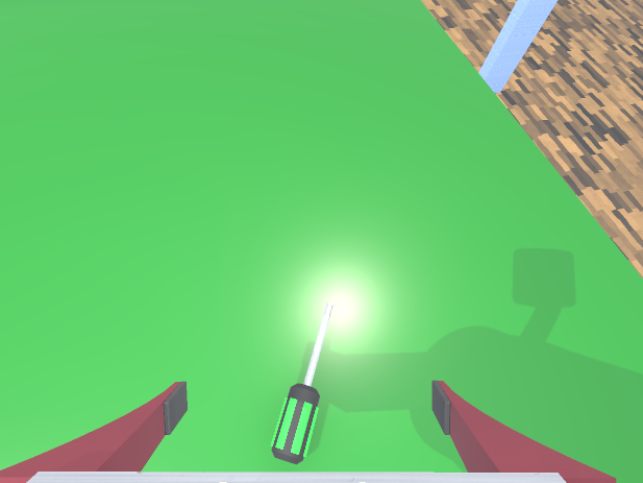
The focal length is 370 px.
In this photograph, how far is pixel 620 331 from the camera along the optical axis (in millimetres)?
293

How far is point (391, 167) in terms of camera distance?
13.87 inches

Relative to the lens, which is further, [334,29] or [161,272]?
[334,29]

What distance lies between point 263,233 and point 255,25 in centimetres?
28.9

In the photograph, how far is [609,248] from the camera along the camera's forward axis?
332 mm

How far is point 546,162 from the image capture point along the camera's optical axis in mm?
378

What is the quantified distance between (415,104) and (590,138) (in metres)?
1.689

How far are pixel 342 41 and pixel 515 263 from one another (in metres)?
0.323

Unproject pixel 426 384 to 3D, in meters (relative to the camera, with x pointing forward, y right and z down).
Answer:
(0.257, 0.074, 0.100)

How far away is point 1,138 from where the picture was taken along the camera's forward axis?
321 mm

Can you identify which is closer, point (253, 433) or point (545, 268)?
point (253, 433)

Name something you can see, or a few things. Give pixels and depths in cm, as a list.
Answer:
- screwdriver (300, 409): 22.2 cm

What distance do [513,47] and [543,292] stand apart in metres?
1.585

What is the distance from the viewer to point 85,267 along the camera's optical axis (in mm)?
272

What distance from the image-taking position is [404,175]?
0.349m

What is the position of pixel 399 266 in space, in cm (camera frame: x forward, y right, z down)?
(30.0, 6.4, 2.0)

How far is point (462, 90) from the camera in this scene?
422 millimetres

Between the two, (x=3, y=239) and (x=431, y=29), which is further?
(x=431, y=29)
